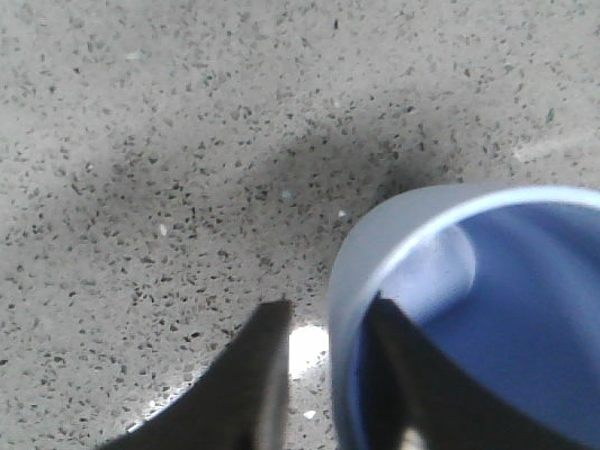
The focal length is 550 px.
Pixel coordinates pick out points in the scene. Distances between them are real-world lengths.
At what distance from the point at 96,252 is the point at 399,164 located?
114 millimetres

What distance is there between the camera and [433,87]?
0.679 ft

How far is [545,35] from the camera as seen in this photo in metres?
0.210

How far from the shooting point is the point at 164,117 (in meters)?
0.200

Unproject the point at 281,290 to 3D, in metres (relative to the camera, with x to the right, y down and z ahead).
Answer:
(-0.007, 0.024, 0.205)

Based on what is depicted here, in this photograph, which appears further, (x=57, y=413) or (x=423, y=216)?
(x=57, y=413)

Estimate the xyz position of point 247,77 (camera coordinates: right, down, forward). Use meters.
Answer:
(-0.019, -0.054, 0.201)

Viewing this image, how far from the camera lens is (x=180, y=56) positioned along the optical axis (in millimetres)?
199

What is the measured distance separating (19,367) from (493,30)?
0.211m

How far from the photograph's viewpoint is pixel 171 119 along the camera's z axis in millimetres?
200

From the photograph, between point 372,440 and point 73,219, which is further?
point 73,219

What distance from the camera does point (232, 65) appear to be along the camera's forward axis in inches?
7.91

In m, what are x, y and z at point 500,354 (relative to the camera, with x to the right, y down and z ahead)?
(0.062, 0.040, 0.169)

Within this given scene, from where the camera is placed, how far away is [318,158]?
0.204m

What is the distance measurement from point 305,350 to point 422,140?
0.090 m

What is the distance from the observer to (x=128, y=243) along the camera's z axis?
0.656ft

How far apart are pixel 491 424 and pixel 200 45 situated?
0.167 meters

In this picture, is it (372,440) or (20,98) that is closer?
(372,440)

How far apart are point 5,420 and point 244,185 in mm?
115

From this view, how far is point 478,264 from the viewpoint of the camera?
0.201m

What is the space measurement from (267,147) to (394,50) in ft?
0.199
